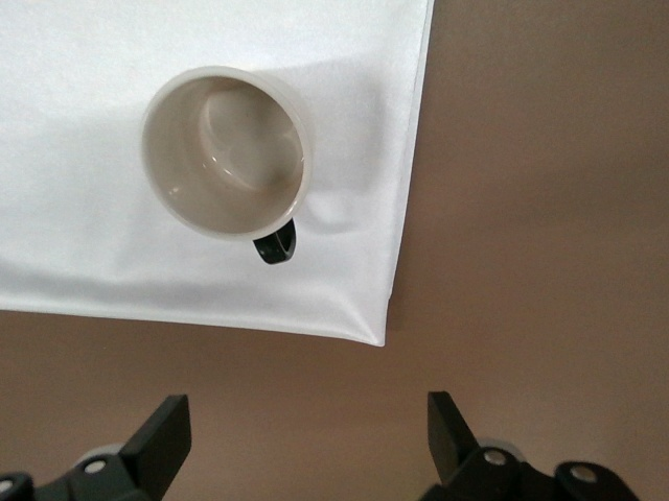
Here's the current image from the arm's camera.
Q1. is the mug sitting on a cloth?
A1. Yes, the mug is sitting on a cloth.

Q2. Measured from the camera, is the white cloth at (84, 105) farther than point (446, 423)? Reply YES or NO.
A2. YES

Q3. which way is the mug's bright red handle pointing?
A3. The handle isn't bright red, it's black or very dark, and it points toward the bottom of the photo.

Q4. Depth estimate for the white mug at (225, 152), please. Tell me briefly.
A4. Approximately 306 mm.

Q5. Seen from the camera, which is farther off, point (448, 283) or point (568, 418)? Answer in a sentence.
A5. I'd go with point (568, 418).

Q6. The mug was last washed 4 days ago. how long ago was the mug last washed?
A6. It was last washed 4 days ago.

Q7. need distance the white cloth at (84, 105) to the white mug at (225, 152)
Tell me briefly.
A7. roughly 107 mm

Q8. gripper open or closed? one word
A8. Open

